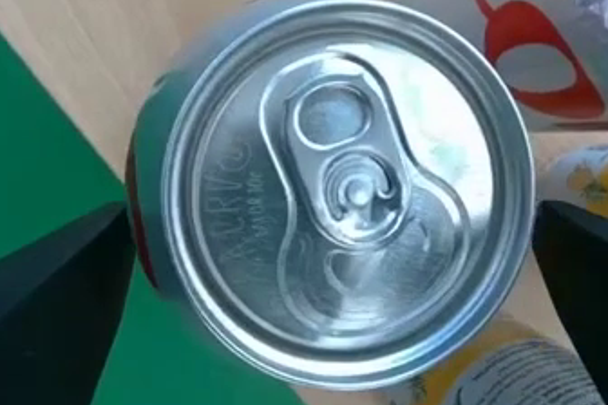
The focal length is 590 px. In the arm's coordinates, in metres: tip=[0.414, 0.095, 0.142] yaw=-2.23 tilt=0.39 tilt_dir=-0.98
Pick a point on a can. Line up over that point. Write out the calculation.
Can: pixel (330, 163)
Where the gripper would land: (352, 236)
Offset right in the image ≈ -0.007 m
Offset up in the image ≈ 0.014 m
Image right, in the arm's axes = (cos(yaw), sin(yaw)) = (cos(-2.23), sin(-2.23)) = (-0.612, -0.790)
Image up, in the arm's axes = (-sin(yaw), cos(yaw)) = (0.790, -0.612)
Move = offset right × image right + offset up × image up = -0.007 × (-0.612, -0.790) + 0.014 × (0.790, -0.612) = (0.015, -0.003) m
New position = tip + move = (0.414, 0.095) + (0.015, -0.003) = (0.429, 0.092) m
Length of the move = √(0.015² + (-0.003)²) = 0.015 m
Lined up before the move (within 0.02 m)? 0.015 < 0.02, so yes
